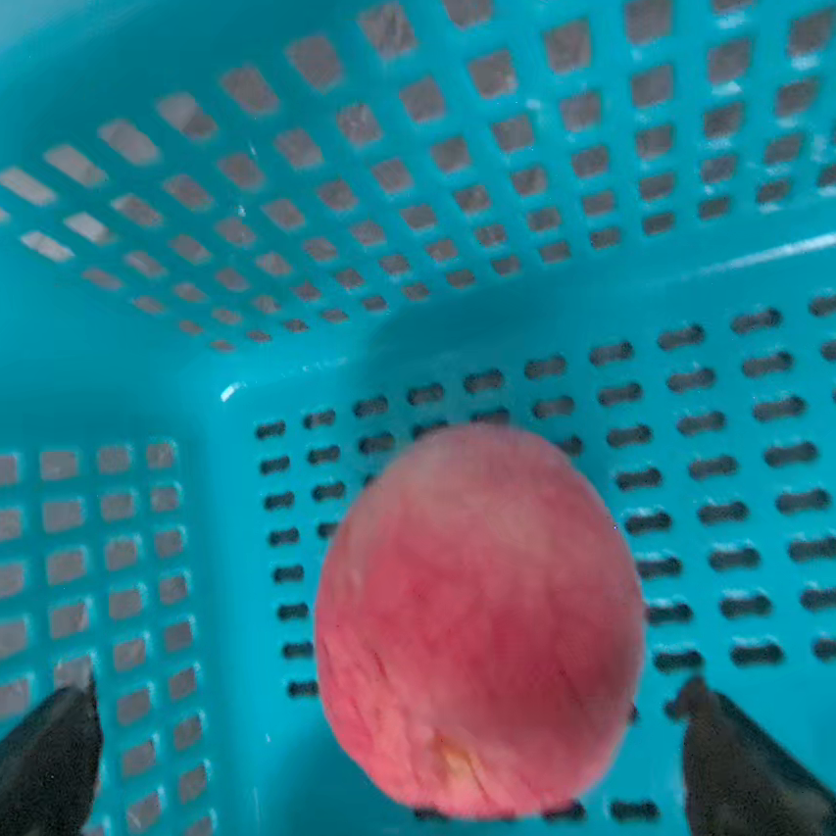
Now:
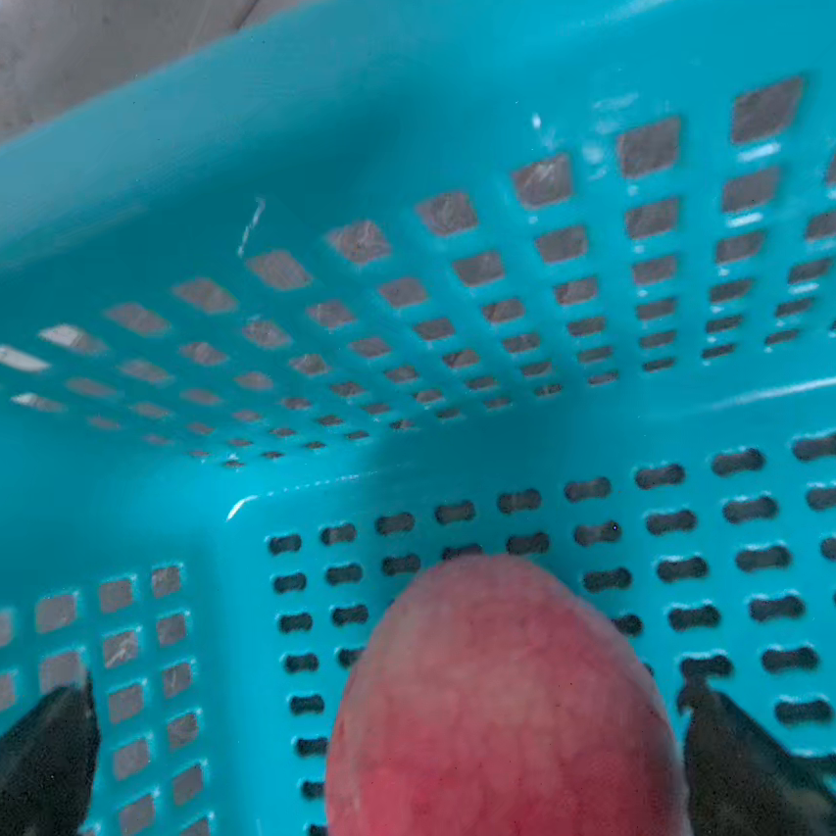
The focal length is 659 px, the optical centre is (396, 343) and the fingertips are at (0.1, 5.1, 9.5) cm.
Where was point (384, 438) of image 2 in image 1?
[360, 313]
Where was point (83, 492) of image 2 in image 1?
[84, 360]
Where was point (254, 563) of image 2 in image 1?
[242, 447]
